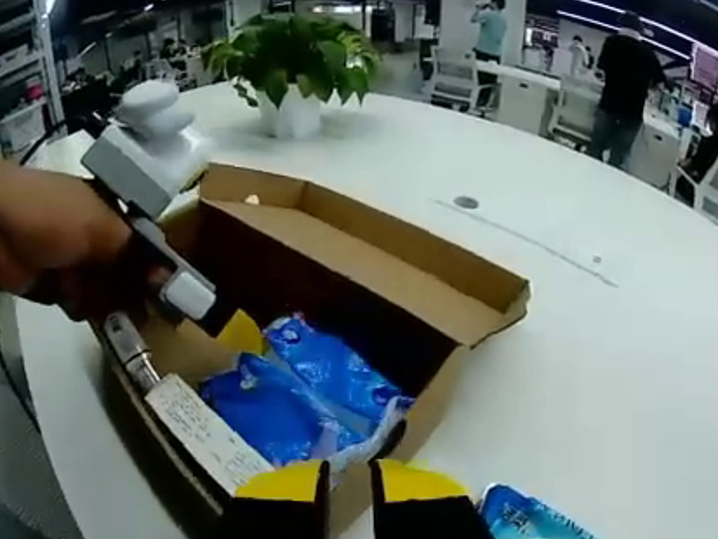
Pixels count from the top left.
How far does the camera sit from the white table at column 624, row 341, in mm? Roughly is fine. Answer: 316
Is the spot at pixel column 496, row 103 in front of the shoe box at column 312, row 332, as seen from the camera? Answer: No.
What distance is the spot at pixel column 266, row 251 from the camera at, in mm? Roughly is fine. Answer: 297
